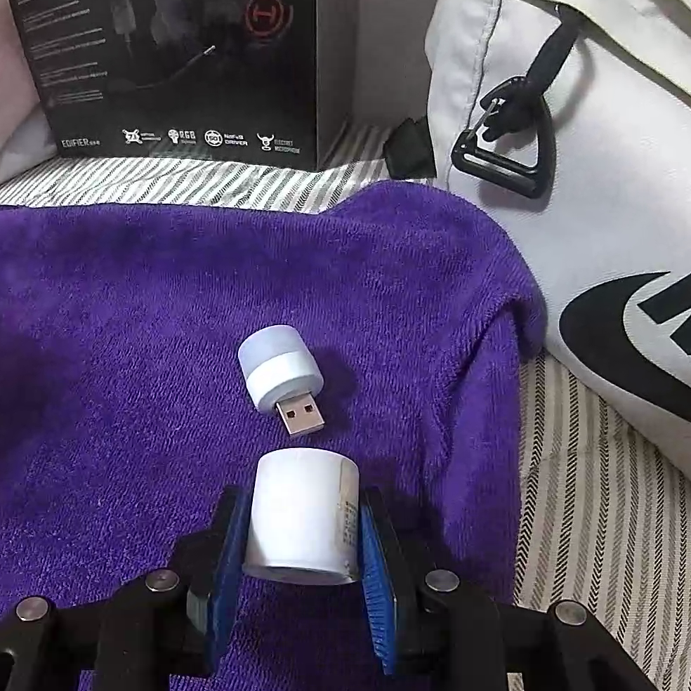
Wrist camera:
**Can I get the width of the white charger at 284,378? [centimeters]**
2 cm

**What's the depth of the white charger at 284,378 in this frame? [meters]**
0.13 m

